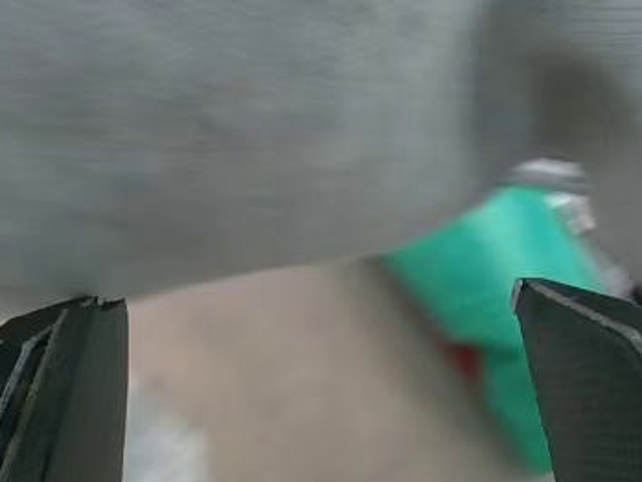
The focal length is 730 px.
the surface at (280, 390) camera distance - 27.9 centimeters
the surface at (368, 464) depth value - 29.1 centimeters
d(the surface at (368, 464), the surface at (48, 269)) - 23.3 centimeters
the surface at (2, 468) camera range - 5.8 centimeters
